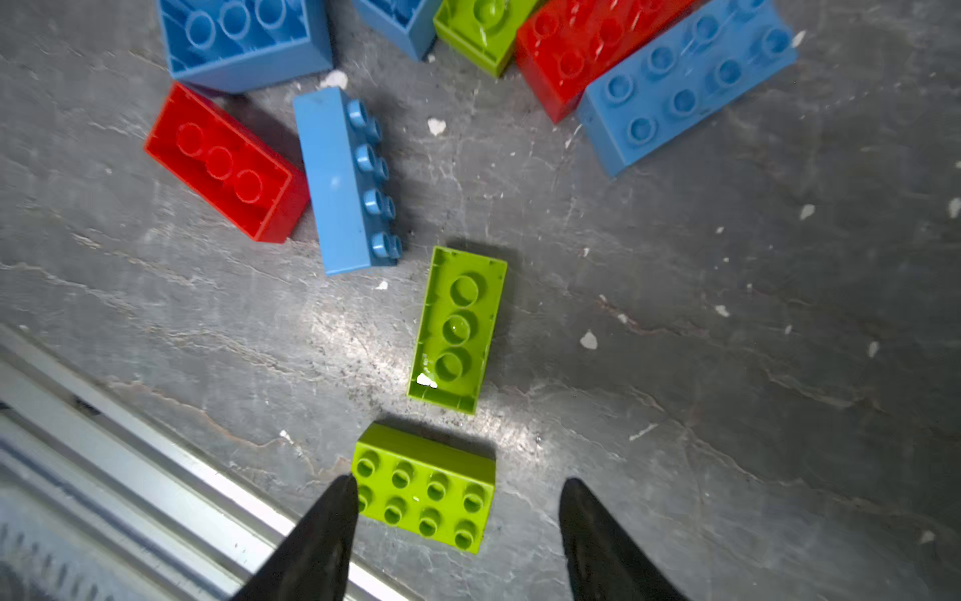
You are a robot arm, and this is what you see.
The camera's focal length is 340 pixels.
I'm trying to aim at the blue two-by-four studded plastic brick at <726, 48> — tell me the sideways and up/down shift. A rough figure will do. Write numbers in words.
Right: ninety-five millimetres and up: one hundred eight millimetres
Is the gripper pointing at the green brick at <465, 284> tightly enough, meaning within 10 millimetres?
No
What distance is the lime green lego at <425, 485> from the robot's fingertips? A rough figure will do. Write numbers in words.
Fifty-six millimetres
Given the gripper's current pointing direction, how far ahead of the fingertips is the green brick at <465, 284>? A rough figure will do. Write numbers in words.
Seventy-three millimetres
